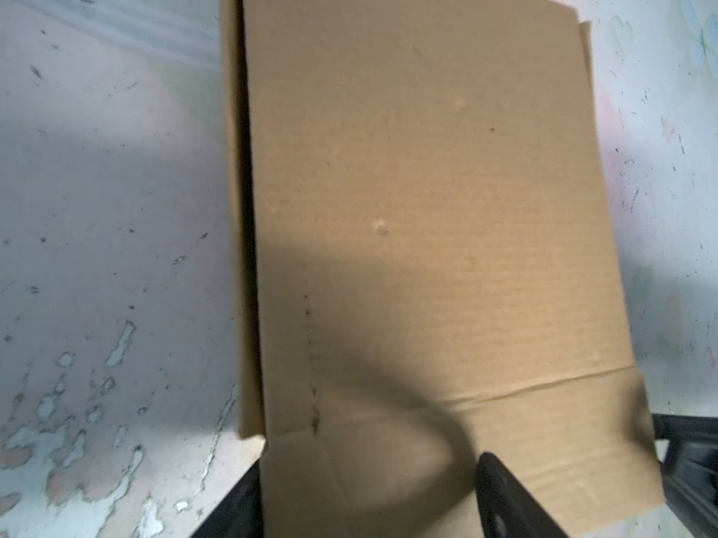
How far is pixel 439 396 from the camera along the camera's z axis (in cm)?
8.6

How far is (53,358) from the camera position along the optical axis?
113 mm

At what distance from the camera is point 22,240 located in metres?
0.114

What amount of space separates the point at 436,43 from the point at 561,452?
5.51 inches

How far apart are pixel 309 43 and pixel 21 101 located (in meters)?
0.109

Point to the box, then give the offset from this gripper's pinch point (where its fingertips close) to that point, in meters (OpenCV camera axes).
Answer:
[420,210], offset (0.016, -0.075, 0.007)

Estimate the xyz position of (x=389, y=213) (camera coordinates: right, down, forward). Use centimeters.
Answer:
(1.0, -1.5, 9.3)

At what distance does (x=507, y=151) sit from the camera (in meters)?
0.110

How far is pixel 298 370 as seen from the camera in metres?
0.077

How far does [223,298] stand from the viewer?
0.135 meters

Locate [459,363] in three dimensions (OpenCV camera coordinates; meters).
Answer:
(0.031, 0.028, 0.090)

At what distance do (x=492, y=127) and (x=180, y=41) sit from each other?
136 mm

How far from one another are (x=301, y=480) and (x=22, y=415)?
0.109 m

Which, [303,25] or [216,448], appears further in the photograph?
[216,448]

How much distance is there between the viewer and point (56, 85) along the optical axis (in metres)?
0.125

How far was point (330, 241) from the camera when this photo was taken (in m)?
0.087

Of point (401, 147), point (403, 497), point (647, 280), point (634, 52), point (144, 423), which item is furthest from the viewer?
point (634, 52)

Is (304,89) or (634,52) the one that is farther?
(634,52)
